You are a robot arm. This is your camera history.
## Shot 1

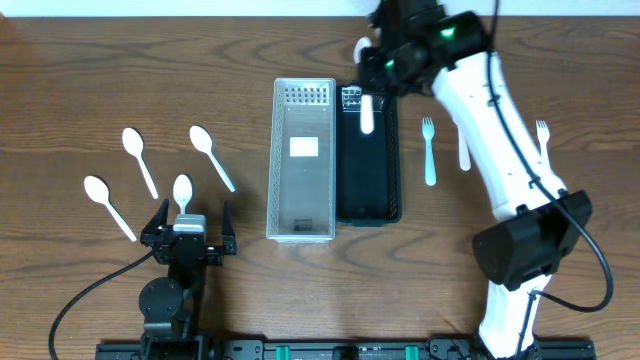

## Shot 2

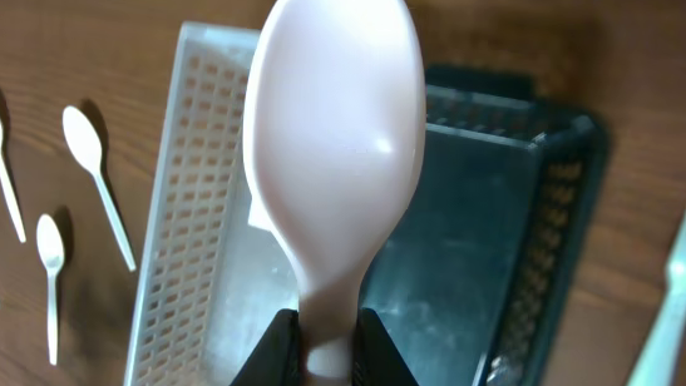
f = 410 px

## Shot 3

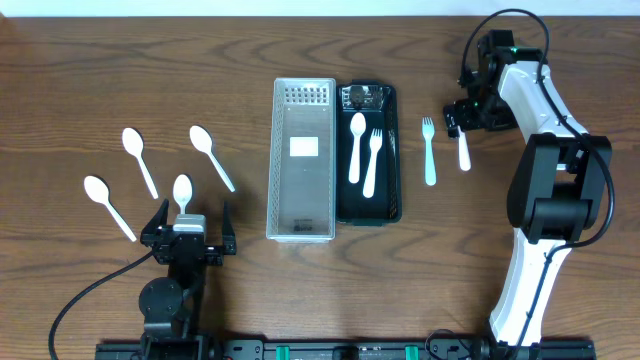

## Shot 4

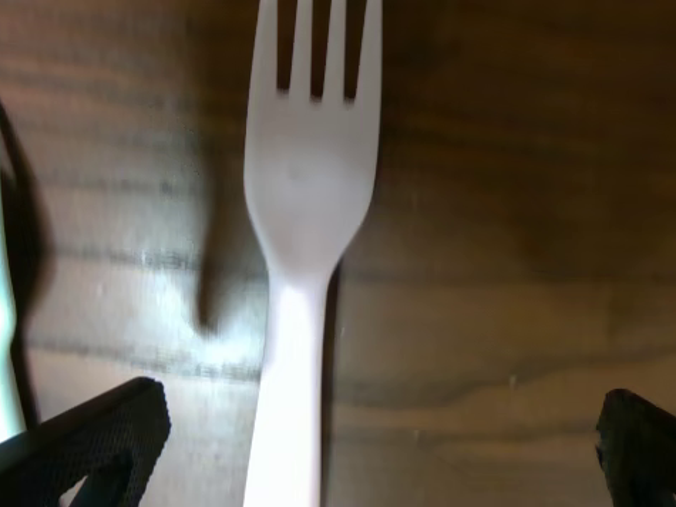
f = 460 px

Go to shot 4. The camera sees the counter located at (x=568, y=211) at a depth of 3.9 inches.
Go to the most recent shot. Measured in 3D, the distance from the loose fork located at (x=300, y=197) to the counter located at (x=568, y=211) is 2.3 inches.
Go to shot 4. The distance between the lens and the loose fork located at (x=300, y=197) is 3.8 inches.
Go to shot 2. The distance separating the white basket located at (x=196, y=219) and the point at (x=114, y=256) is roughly 6.1 inches.
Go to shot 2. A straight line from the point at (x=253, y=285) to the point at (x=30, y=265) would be 11.3 inches long.
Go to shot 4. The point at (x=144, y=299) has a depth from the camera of 4.4 inches.
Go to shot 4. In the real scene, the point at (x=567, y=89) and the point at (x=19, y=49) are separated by 4.1 inches, point to point.
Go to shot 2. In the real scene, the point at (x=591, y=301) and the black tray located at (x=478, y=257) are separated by 3.0 inches, point to point.
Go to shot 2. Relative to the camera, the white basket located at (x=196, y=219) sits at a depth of 11.9 inches.
